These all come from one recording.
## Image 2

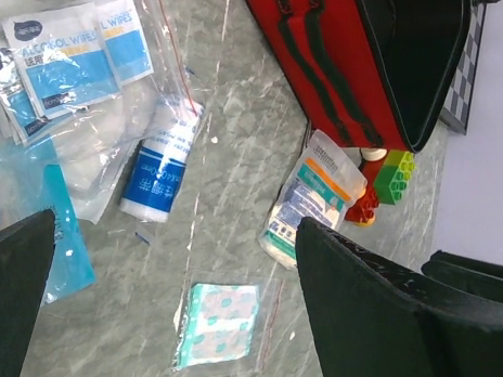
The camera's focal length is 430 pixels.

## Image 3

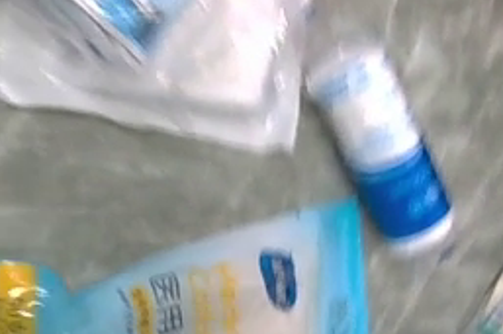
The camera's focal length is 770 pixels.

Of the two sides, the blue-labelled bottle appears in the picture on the right.
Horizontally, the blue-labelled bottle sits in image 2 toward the left.
